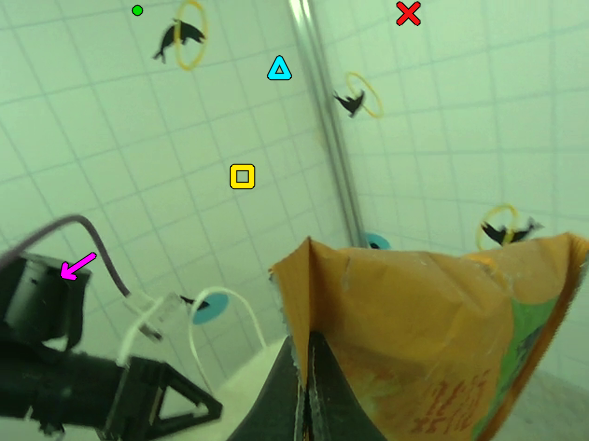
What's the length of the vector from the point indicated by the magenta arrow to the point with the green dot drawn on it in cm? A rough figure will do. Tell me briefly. Roughly 47 centimetres.
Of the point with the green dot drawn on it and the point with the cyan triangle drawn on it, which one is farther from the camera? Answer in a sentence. The point with the cyan triangle drawn on it lies farther out.
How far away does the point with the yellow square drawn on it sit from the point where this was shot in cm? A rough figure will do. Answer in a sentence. Its depth is about 70 centimetres.
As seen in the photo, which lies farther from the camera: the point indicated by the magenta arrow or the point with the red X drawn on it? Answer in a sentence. the point with the red X drawn on it
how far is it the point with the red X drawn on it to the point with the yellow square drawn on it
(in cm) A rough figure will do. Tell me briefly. ~39 centimetres
